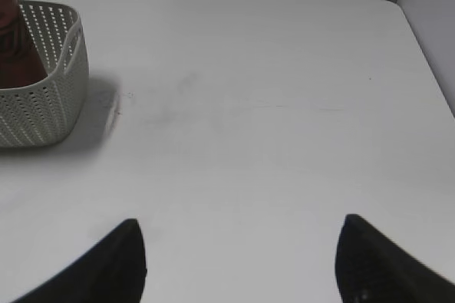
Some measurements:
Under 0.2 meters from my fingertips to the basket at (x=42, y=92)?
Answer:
no
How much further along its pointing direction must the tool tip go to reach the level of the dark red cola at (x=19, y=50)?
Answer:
262 millimeters
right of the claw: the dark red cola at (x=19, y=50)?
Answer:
no
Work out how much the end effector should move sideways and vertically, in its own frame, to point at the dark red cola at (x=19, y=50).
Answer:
197 millimeters left; 30 millimeters up
